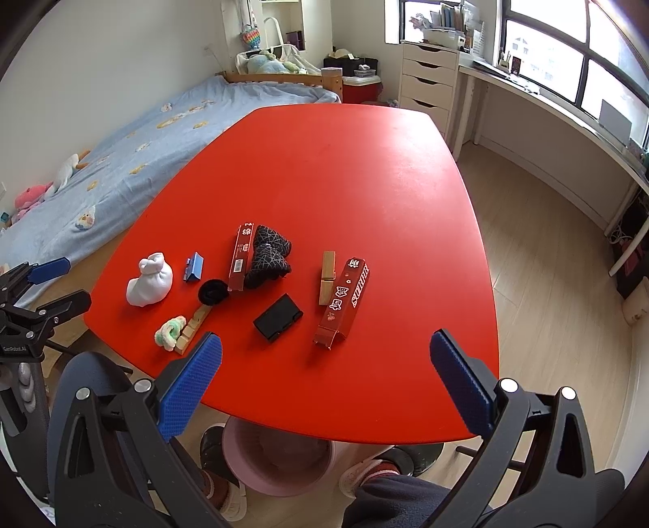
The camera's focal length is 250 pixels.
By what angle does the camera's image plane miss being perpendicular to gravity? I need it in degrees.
Roughly 38°
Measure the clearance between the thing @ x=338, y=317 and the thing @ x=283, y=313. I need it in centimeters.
Roughly 2 centimetres
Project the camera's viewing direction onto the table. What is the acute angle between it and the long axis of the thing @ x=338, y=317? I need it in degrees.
Roughly 25°
